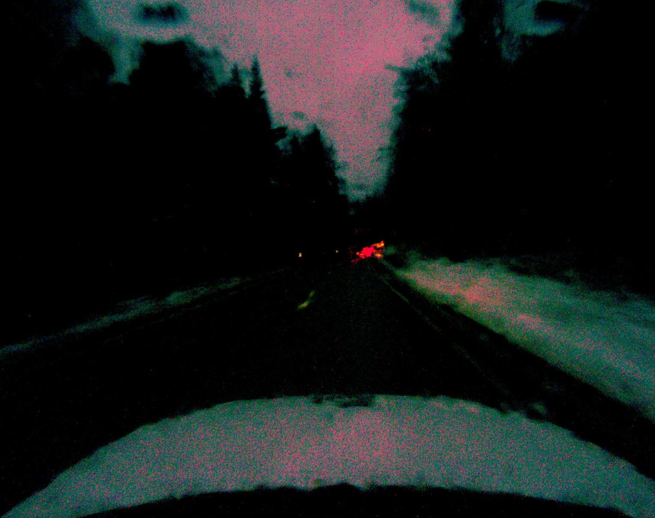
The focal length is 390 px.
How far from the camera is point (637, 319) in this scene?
243 inches

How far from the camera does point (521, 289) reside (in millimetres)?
10382

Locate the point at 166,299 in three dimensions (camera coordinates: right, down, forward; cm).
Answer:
(-535, 132, 1334)

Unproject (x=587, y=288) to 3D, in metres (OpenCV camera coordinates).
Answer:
(5.76, 0.64, 8.61)

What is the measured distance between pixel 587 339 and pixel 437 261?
18.1 m

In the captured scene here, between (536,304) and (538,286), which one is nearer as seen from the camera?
(536,304)

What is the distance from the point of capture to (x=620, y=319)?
20.6 feet

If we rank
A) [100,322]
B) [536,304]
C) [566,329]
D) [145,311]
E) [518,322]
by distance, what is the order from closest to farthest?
[566,329] → [518,322] → [536,304] → [100,322] → [145,311]

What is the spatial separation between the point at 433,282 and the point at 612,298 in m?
8.10

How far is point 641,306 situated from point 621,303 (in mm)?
351

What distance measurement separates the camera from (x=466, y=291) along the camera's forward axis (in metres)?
11.6

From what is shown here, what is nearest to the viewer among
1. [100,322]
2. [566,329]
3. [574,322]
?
[566,329]

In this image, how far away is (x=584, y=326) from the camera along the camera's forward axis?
648 cm

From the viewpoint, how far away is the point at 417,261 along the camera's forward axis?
26562mm

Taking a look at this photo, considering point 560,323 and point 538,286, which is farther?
point 538,286

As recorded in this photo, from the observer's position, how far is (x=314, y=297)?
12682 mm

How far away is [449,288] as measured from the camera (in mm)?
12691

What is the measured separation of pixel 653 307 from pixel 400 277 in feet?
43.0

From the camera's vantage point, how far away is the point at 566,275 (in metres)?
10.7

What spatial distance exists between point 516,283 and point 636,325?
5176 mm

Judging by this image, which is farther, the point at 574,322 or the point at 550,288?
the point at 550,288

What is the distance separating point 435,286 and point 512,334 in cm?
785

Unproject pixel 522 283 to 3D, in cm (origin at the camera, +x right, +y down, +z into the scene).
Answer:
(550, 67, 1099)
